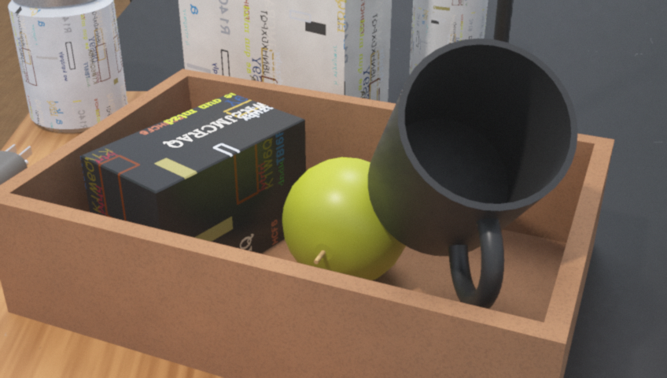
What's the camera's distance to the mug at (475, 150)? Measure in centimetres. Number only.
44

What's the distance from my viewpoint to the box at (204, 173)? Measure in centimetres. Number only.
44

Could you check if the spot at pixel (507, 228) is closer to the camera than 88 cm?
yep

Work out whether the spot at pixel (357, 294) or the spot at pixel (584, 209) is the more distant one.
spot at pixel (584, 209)

